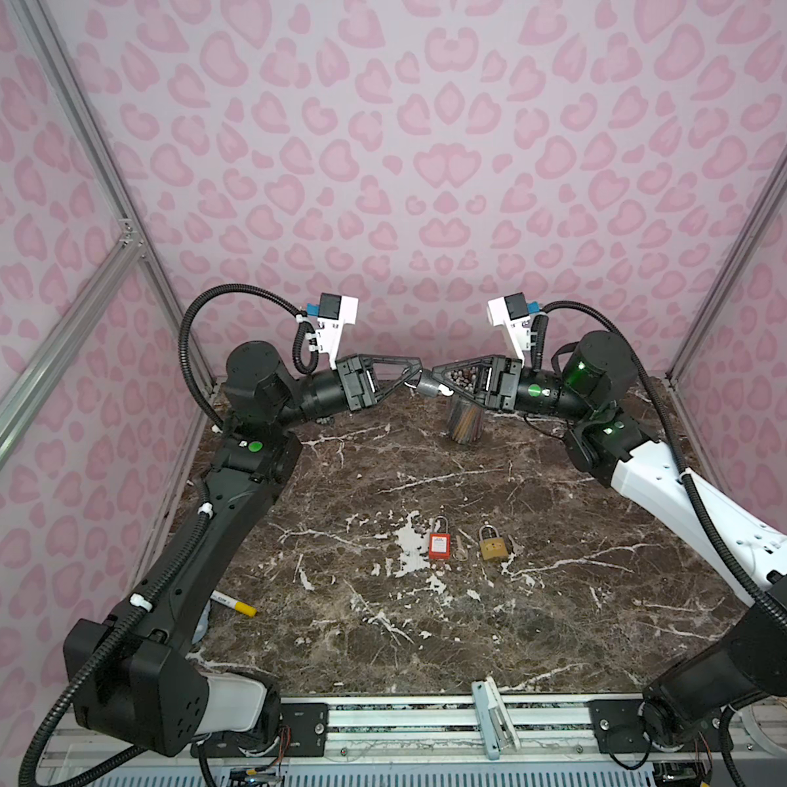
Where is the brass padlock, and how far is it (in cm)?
(493, 547), 92.9 cm
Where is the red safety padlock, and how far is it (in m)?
(441, 545), 0.925 m
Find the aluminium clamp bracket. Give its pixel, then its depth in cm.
(496, 730), 72.6 cm
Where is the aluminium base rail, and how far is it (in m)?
(424, 740), 0.744 m
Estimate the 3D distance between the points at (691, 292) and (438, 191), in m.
0.603
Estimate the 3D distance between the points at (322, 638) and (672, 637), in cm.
59.7
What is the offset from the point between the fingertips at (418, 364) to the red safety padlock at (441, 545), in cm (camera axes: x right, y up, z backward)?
4.3, -30.9, -30.3
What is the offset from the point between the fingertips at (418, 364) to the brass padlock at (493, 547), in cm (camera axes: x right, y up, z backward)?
14.3, -31.2, -30.7
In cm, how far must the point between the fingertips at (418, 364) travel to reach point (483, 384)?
8.7
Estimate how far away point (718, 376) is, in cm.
111.7
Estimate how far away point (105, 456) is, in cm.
89.7
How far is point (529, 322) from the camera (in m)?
0.615
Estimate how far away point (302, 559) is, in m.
0.929
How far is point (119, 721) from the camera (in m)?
0.423
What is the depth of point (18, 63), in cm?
69.0
